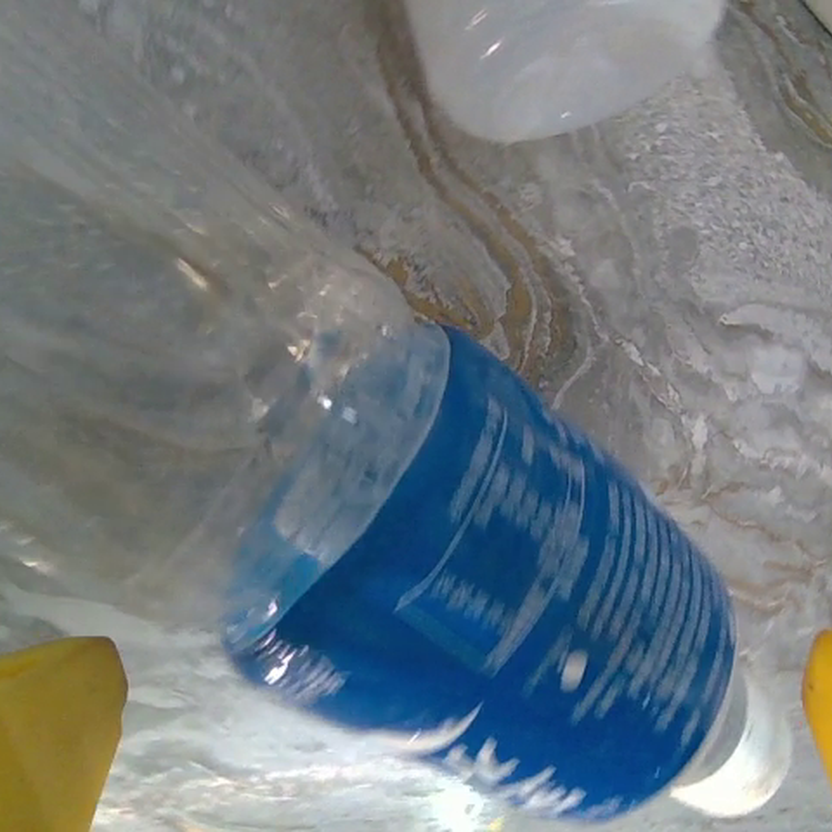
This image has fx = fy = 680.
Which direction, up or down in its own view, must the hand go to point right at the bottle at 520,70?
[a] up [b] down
[a] up
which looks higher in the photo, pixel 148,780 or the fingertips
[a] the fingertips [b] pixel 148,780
[a] the fingertips
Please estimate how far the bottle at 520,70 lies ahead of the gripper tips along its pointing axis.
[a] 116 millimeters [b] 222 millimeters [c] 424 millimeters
[a] 116 millimeters
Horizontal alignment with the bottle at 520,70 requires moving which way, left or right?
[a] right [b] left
[a] right
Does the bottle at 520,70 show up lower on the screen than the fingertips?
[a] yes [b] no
[b] no
